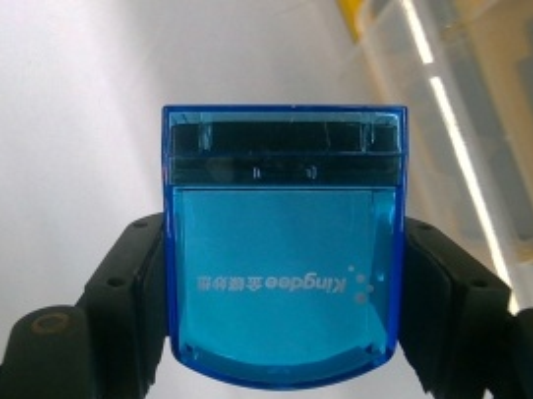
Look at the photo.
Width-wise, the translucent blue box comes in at 4.8 cm.
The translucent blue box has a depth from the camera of 8.5 cm.
